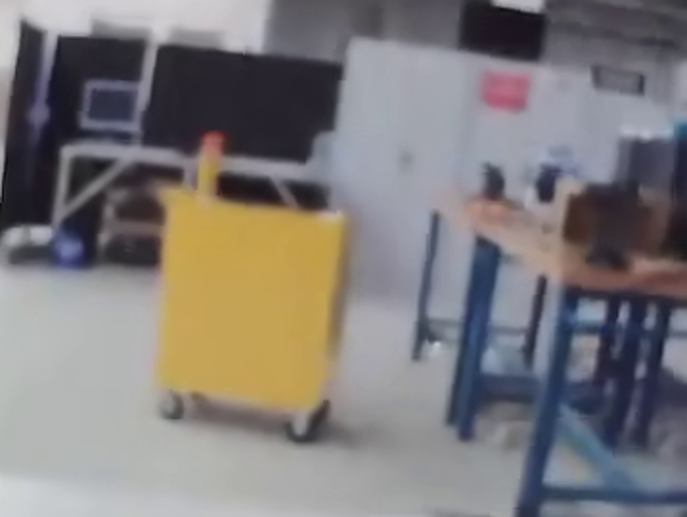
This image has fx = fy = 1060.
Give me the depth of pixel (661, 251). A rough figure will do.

3.2 metres.

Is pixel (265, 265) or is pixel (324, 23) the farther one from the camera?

Pixel (324, 23).

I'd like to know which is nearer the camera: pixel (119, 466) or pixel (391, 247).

Pixel (119, 466).

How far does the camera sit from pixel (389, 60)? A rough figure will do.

7.0 metres.

